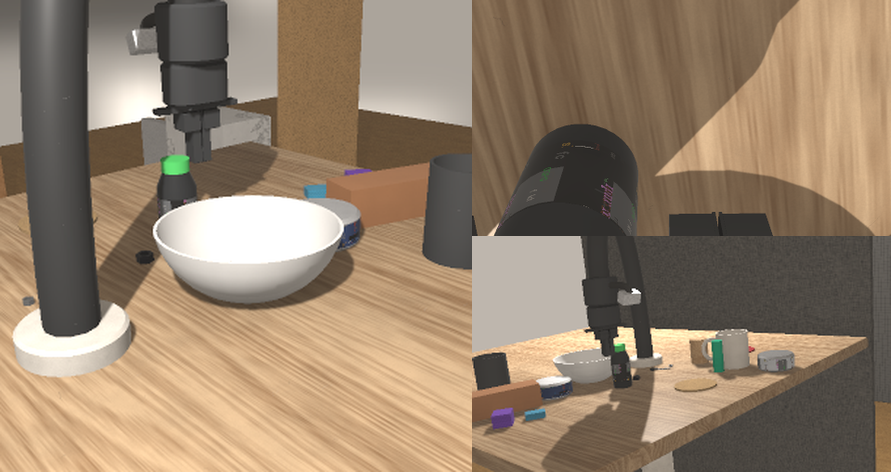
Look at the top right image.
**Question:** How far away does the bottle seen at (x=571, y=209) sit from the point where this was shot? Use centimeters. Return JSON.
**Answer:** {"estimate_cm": 15.1}

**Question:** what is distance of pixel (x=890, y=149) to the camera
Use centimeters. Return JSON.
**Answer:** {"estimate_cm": 21.7}

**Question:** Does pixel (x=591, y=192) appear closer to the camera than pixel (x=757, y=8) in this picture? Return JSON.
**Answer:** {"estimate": true}

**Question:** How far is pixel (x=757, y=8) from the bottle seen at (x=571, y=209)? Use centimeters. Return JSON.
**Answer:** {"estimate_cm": 9.5}

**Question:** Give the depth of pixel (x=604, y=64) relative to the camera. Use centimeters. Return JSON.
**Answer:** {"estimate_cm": 19.8}

